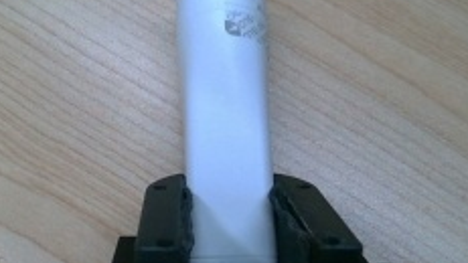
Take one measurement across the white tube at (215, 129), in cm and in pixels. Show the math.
Real size: about 1.7 cm
Edges: (184, 131), (267, 128)
Size in the image = sqrt((267 - 184)^2 + (131 - 128)^2) = 83 px
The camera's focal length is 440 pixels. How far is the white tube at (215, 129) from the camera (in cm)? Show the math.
Distance from the camera = focal length * real size / size in the image = 440 * 1.7 / 83 = 9.0 cm
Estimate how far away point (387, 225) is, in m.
0.113
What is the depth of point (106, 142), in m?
0.121
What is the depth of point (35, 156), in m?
0.119
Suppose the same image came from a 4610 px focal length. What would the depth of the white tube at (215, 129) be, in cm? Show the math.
Distance from the camera = focal length * real size / size in the image = 4610 * 1.7 / 83 = 94.4 cm
